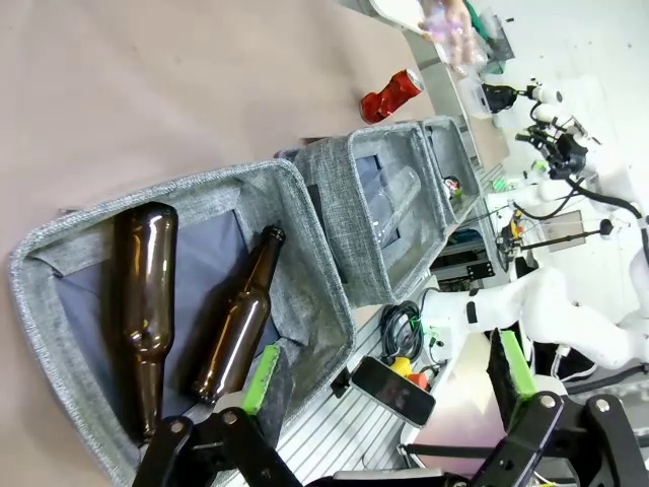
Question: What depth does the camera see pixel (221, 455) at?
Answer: I'd estimate 9.8 centimetres.

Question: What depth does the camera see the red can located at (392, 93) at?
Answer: I'd estimate 61.4 centimetres.

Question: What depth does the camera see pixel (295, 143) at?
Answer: I'd estimate 50.4 centimetres.

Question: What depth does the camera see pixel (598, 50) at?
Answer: I'd estimate 222.8 centimetres.

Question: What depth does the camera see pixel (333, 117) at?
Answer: I'd estimate 58.6 centimetres.

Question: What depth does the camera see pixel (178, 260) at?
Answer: I'd estimate 33.5 centimetres.

